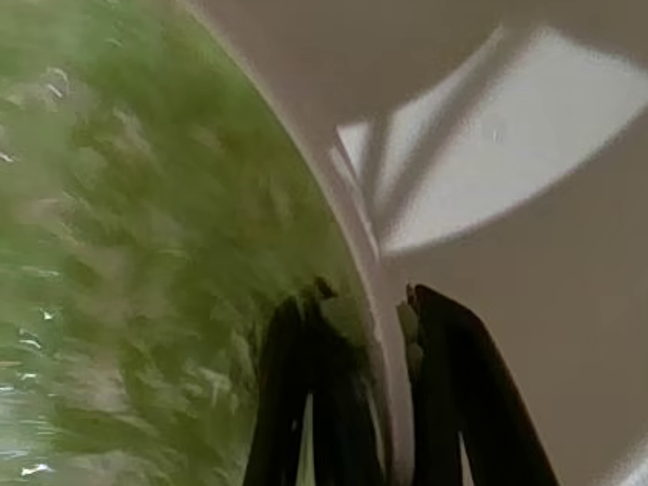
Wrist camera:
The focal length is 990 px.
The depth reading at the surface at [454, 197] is 10.9 inches.
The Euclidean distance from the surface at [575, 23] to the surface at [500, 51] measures 0.8 inches.
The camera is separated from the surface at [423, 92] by 10.9 inches.
